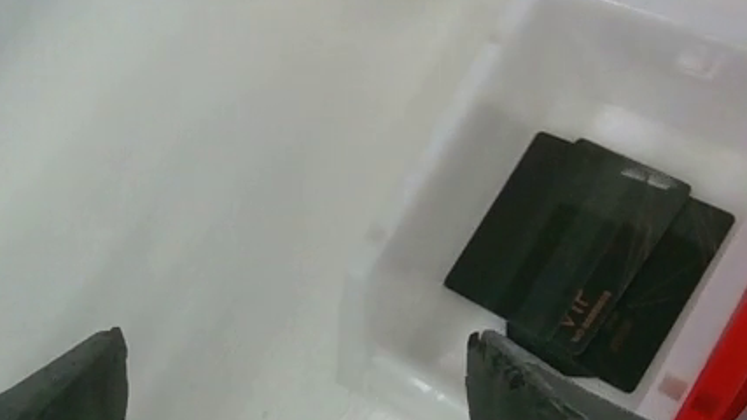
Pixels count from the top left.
- How far away is the black card @ (623, 196) from the hand's fingertips? Reply in plain English.
- That's about 22.6 cm.
- From where this photo was taken, how far away is the dark card @ (618, 357)? Reply in plain English.
- It's roughly 30.4 cm from the lens.
- Horizontally speaking, is the dark card @ (618, 357) right of the tool tip?
- yep
